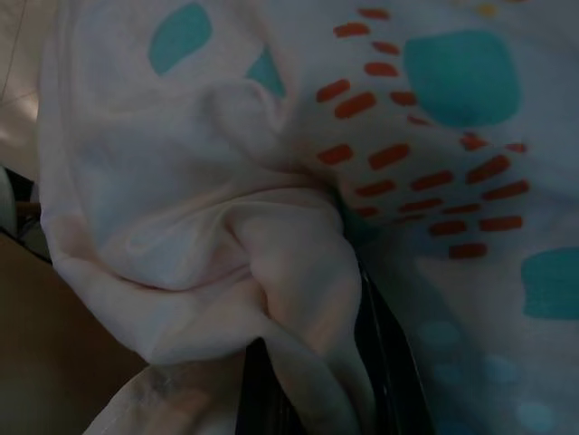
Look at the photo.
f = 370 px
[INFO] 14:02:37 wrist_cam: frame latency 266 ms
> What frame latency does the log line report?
The log line reports a frame latency of 266 ms.
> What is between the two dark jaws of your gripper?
A bunched-up fold of the pale fabric is between the jaws.
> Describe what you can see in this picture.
A pale, crumpled piece of fabric printed with teal blobs and orange-red dashes fills most of the dim view. Two dark gripper fingers reach in from the bottom edge around a fold of the cloth. A brown surface and a bit of light floor show at the left.
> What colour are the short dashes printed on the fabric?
The short dashes are orange-red.
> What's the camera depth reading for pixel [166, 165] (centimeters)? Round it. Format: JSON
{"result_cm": 8}
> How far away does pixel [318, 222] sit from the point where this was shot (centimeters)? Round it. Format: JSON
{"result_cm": 7}
